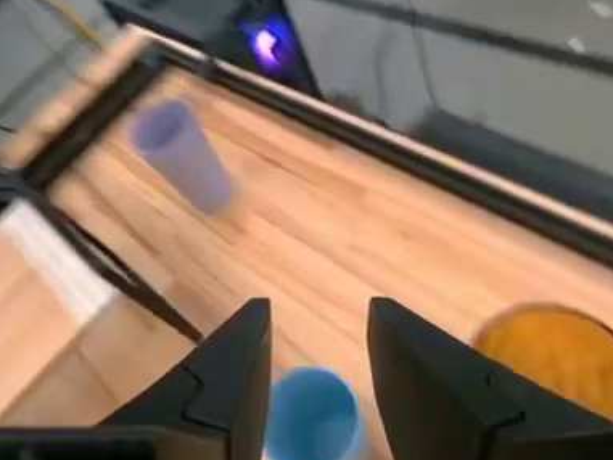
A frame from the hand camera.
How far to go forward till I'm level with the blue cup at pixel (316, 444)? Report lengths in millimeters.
Approximately 265 mm.
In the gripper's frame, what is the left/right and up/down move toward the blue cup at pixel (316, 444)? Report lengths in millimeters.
23 mm to the right / 282 mm down.
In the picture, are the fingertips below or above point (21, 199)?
Below.
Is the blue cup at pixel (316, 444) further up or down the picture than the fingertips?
Down.
